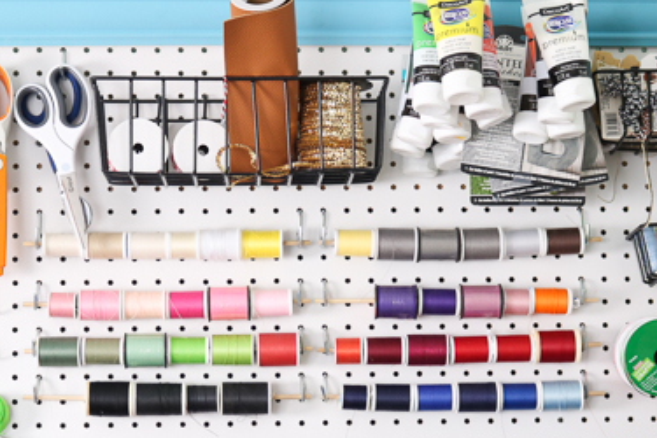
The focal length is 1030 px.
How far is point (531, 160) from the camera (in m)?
0.994
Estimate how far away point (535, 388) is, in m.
1.039
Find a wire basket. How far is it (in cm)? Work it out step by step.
Pixel: (218, 160)
Opposite edges: (102, 128), (382, 132)
Size in pixels = √((382 − 102)² + (132 − 128)²) = 280 px
Physical size ≈ 27.3 cm
Distance from the camera = focal length × physical size ÷ size in pixels = 1030 × 27.3 ÷ 280 = 100.4 cm
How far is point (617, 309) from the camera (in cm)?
106.8
